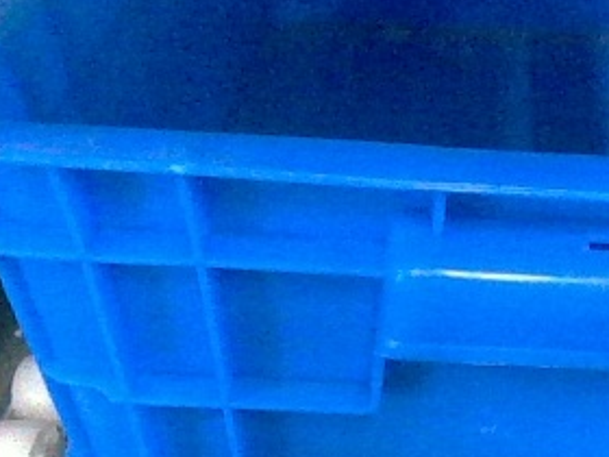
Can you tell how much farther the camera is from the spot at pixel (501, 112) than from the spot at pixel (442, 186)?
34.8cm.
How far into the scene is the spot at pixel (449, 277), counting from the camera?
17.8cm.
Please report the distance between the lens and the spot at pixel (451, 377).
21.0cm.
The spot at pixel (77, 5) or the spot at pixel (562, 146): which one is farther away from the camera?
The spot at pixel (562, 146).
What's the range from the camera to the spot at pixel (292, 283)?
20.0cm.
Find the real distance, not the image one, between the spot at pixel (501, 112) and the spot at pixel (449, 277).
36.1cm.
